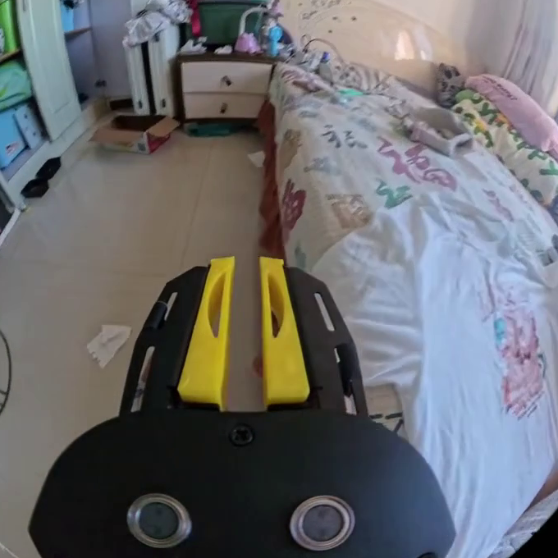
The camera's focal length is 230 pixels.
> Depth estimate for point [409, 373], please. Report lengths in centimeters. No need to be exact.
Roughly 21 centimeters
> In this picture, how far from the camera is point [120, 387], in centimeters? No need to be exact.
Roughly 53 centimeters
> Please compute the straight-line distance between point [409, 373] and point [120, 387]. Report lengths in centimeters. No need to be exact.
Roughly 70 centimeters
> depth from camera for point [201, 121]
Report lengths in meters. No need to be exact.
Roughly 1.14 meters
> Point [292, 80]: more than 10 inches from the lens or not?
Yes
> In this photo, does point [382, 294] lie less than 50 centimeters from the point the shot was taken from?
Yes
